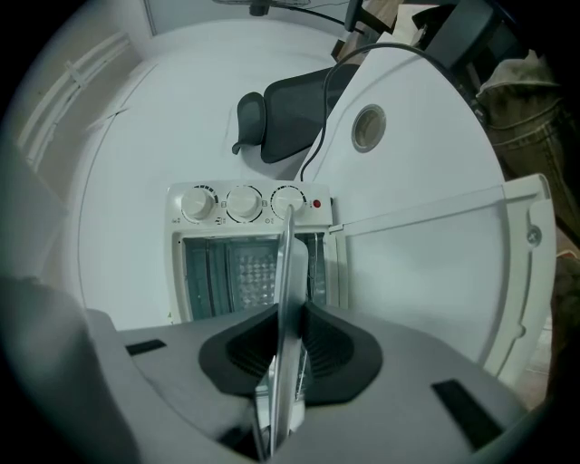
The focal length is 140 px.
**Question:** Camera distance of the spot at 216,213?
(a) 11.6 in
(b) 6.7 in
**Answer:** b

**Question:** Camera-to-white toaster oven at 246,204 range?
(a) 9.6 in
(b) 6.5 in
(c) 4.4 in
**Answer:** b

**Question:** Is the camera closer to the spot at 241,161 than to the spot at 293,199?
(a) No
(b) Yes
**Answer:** a

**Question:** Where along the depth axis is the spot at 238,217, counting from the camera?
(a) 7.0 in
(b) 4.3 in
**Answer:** a

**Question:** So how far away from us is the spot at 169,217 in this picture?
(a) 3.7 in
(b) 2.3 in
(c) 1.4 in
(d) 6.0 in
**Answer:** d

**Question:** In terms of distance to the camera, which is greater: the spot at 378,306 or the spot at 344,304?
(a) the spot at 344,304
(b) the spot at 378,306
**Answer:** a

